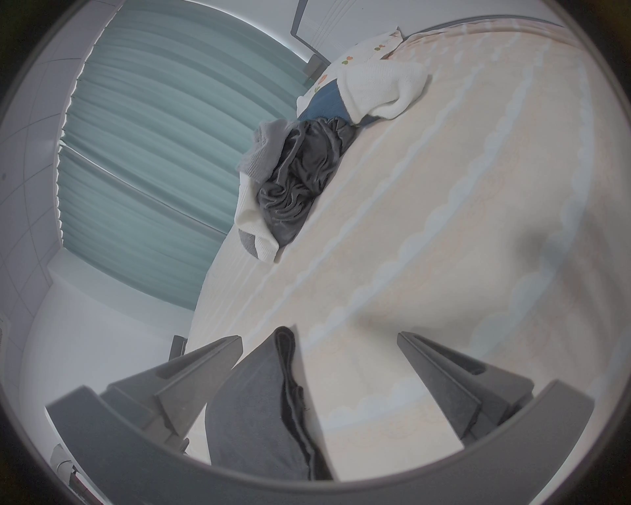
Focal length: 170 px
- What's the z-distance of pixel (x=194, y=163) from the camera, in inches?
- Looks like 46.5 inches.
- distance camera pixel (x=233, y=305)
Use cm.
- Estimated at 39.3 centimetres.
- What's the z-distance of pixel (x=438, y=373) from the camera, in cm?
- About 5.1 centimetres from the camera.
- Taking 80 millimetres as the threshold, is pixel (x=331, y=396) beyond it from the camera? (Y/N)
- Y
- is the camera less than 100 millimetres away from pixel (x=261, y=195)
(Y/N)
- N
